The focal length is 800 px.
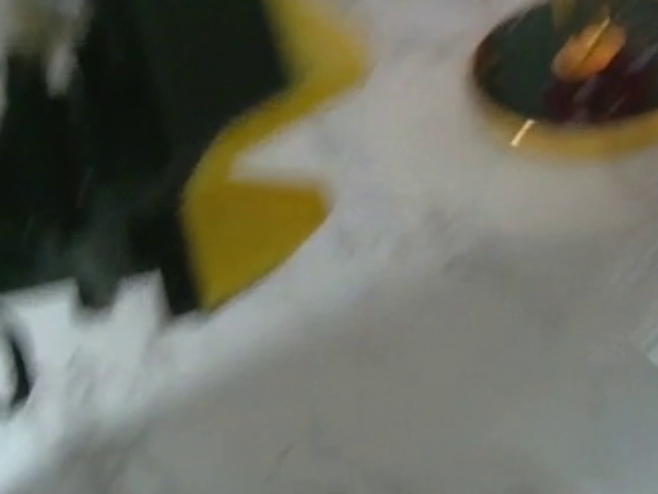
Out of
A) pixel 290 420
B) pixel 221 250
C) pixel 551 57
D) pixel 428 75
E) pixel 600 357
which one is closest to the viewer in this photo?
pixel 221 250

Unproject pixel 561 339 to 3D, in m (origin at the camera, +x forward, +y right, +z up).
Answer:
(0.394, 0.114, -0.045)

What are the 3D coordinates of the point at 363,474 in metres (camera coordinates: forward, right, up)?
(0.381, 0.016, -0.107)

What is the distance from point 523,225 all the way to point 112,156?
1.001 ft

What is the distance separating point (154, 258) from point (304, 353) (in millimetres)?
162

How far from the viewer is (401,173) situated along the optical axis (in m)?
0.511

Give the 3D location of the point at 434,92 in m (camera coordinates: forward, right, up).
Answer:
(0.553, 0.073, 0.108)

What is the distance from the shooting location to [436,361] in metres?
0.409

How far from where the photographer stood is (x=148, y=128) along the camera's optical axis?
0.607 feet

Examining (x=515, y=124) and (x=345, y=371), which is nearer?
(x=345, y=371)

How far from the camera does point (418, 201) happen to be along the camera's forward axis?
19.26 inches

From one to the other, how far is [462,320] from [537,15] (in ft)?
0.787

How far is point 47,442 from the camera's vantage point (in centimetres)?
46.0

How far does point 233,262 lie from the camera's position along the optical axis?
0.993ft

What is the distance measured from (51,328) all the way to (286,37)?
38.6cm

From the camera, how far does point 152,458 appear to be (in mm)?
428

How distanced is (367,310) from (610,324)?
0.420ft

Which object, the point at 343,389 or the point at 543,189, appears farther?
the point at 543,189

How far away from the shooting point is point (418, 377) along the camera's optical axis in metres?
0.407

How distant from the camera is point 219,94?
18.5cm

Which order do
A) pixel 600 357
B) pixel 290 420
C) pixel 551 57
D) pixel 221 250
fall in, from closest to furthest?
pixel 221 250 < pixel 600 357 < pixel 290 420 < pixel 551 57

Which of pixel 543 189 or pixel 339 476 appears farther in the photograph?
pixel 543 189

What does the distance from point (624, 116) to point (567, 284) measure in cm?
10.9
